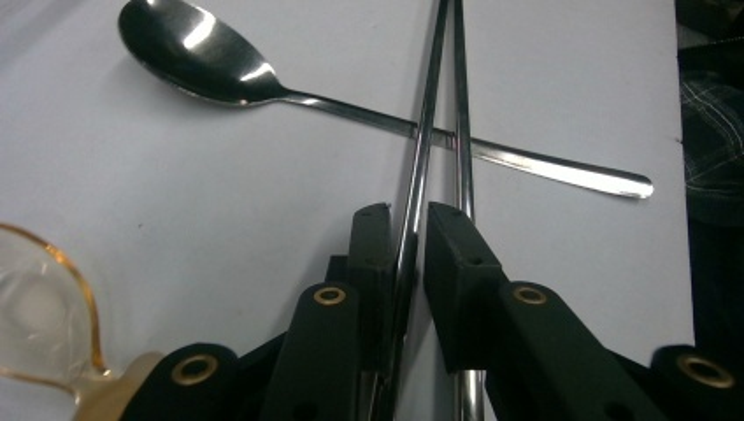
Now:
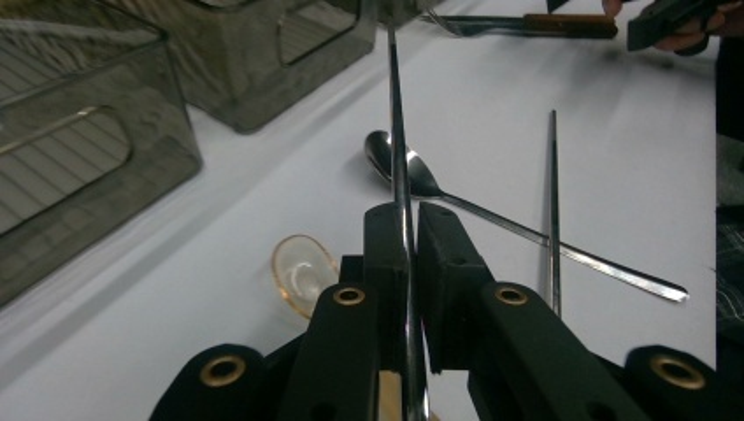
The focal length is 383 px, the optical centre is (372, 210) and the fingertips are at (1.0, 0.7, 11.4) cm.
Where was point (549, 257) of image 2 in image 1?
[456, 164]
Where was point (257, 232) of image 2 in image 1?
out of view
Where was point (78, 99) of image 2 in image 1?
out of view
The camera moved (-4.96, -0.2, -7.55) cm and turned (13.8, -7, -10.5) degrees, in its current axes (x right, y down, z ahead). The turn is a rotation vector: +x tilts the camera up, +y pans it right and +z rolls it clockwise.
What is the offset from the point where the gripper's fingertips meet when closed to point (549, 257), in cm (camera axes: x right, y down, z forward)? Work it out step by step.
Same point in image 1: (456, 164)
Lens distortion: small
Corrected for the turn = (456, 164) rotated by (-13.8, 7, 10.5) degrees = (506, 278)
Disparity in x = 506 - 549 = -43 px
Pixels from centre = 506 - 372 = 134 px
Depth = (focal length × move right - pixels from centre × move ahead) / disparity = (383 × (-4.96) - 134 × (-7.55)) / (-43) = (-1899.68 - (-1011.7)) / (-43) = -887.98 / (-43) = 20.7 cm
Right of the camera = (x - centre x) × depth / focal length = (549 - 372) × 20.7 / 383 = 9.6 cm
Down from the camera = (y - centre y) × depth / focal length = (257 - 210) × 20.7 / 383 = 2.5 cm
From the fingertips = (right, down, depth) - fingertips = (9.6, 2.5, 20.7) - (1.0, 0.7, 11.4) = (8.6, 1.8, 9.3) cm
Between the fingers? no
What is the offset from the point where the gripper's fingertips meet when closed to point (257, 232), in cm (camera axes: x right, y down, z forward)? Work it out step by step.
Same point in image 1: out of view, so can't triangulate
Depth by eye ≈ 19.4 cm
Right of the camera = (x - centre x) × depth / focal length = (257 - 372) × 19.4 / 383 = -5.8 cm
Down from the camera = (y - centre y) × depth / focal length = (232 - 210) × 19.4 / 383 = 1.1 cm
From the fingertips = (right, down, depth) - fingertips = (-5.8, 1.1, 19.4) - (1.0, 0.7, 11.4) = (-6.8, 0.4, 8.0) cm
Between the fingers? no
